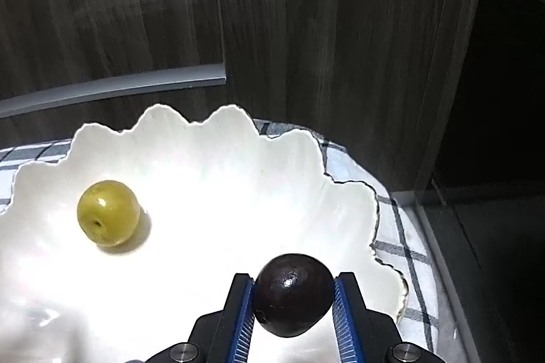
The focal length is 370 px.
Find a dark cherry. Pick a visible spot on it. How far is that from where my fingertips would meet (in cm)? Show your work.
Where the fingertips would meet: at (295, 288), depth: about 12.9 cm
Dark cherry: at (293, 294), depth: about 10.8 cm
Ahead = object depth - fingertip depth = 10.8 - 12.9 = -2.1 cm
Right of the fingertips: about -0.1 cm
Down from the fingertips: about -0.4 cm
Straight-line distance = sqrt(ahead^2 + right^2 + down^2) = sqrt((-2.1)^2 + (-0.1)^2 + (-0.4)^2) = 2.1 cm
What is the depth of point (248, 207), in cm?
26.4
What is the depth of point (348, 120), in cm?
67.4
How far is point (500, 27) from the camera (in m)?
0.426
